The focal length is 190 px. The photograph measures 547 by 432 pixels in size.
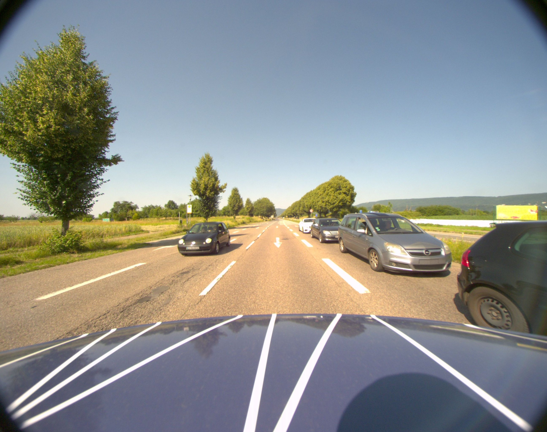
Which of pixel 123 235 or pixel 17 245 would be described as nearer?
pixel 17 245

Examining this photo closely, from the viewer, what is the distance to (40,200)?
8627mm

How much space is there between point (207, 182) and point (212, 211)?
14.5ft

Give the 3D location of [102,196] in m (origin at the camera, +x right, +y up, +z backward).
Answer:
(-9.73, 1.23, -10.83)

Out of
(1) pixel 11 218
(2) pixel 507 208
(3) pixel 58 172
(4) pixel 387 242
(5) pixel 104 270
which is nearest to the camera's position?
(4) pixel 387 242

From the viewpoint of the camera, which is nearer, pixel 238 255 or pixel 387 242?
pixel 387 242

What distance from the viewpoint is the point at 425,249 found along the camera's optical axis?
15.1 feet

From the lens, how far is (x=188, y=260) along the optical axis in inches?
315

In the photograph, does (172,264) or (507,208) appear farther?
(507,208)

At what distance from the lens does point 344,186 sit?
66.5m

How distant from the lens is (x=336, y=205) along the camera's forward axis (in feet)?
218

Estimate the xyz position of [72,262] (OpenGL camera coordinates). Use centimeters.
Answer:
(-887, -192, -842)

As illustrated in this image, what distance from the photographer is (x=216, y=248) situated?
27.8 ft

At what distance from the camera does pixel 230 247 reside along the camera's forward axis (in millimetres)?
11242

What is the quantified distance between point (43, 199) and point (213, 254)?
828 cm

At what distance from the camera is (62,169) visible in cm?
878

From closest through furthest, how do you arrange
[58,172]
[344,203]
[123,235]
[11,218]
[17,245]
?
[58,172] → [17,245] → [123,235] → [344,203] → [11,218]

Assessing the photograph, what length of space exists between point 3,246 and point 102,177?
274 inches

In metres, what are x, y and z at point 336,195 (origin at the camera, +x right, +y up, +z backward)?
(21.39, 7.81, -66.18)

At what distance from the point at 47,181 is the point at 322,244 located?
13511 mm

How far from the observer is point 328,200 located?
66.6 m

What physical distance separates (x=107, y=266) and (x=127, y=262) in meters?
0.66

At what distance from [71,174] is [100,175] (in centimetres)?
139
